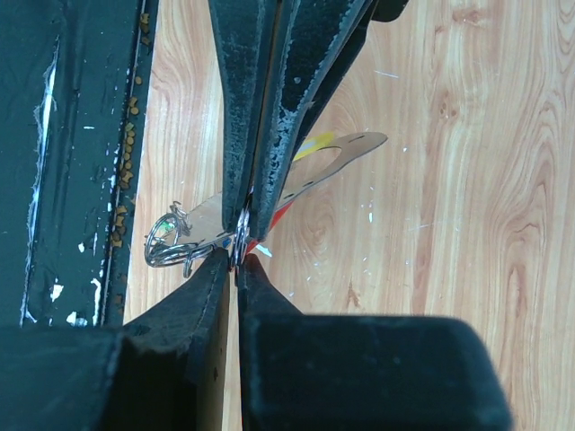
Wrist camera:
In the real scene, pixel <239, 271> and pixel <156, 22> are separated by 30 centimetres, point to point.
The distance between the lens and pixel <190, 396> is 5 centimetres.
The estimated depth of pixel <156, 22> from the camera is 33 centimetres.
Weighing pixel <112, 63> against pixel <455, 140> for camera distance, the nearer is pixel <112, 63>.
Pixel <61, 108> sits 31 centimetres from the camera.
